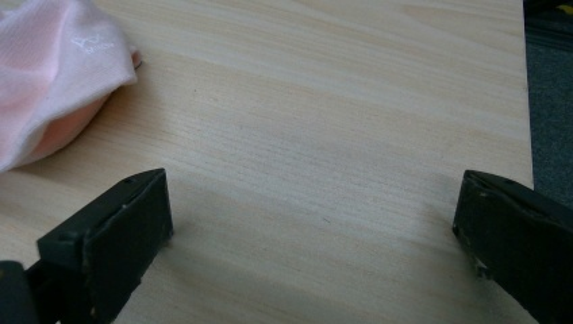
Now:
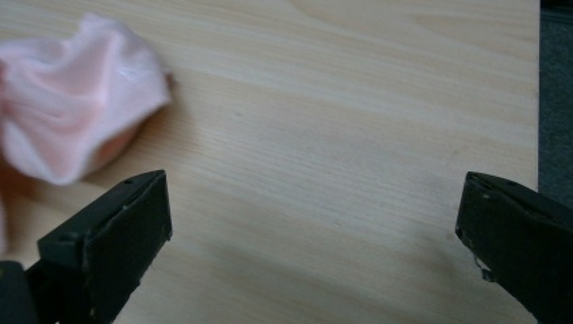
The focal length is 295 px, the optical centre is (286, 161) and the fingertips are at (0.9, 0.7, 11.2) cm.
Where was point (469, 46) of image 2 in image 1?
[458, 38]
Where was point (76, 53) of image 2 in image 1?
[19, 19]
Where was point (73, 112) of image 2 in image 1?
[12, 88]
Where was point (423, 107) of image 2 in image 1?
[415, 97]
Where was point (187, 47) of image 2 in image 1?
[157, 26]
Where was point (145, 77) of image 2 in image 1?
[105, 50]
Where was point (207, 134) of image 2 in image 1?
[178, 120]
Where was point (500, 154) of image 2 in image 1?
[494, 147]
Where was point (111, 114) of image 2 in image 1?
[60, 90]
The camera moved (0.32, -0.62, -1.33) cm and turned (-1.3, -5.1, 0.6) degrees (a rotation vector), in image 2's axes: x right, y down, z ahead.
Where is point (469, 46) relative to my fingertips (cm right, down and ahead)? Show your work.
Same point in image 1: (458, 38)
Lens distortion: small
With the camera's turn undone = (458, 38) rotated by (1.3, 5.1, -0.6) degrees = (496, 20)
Parallax in x = 496 − 469 = 27 px
Pixels from centre = 496 − 286 = 210 px
Depth = (focal length × move right − pixels from centre × move ahead) / parallax = (295 × 0.32 − 210 × (-1.33)) / 27 = (94.4 − (-279.3)) / 27 = 373.7 / 27 = 13.8 cm
Right of the camera ≈ 8.7 cm
Down from the camera ≈ -5.5 cm
From the fingertips = (right, down, depth) − fingertips = (8.7, -5.5, 13.8) − (0.9, 0.7, 11.2) = (7.8, -6.2, 2.6) cm
Would the fingertips close on that exact spot? no
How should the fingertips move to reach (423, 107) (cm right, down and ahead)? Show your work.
Same point in image 1: (415, 97)
Lens distortion: small
With the camera's turn undone = (415, 97) rotated by (1.3, 5.1, -0.6) degrees = (448, 85)
Parallax in x = 448 − 423 = 25 px
Pixels from centre = 448 − 286 = 162 px
Depth = (focal length × move right − pixels from centre × move ahead) / parallax = (295 × 0.32 − 162 × (-1.33)) / 25 = (94.4 − (-215.46)) / 25 = 309.86 / 25 = 12.4 cm
Right of the camera = (x − centre x) × depth / focal length = (423 − 286) × 12.4 / 295 = 5.8 cm
Down from the camera = (y − centre y) × depth / focal length = (107 − 161) × 12.4 / 295 = -2.3 cm
From the fingertips = (right, down, depth) − fingertips = (5.8, -2.3, 12.4) − (0.9, 0.7, 11.2) = (4.9, -3.0, 1.2) cm
Would the fingertips close on that exact spot? no
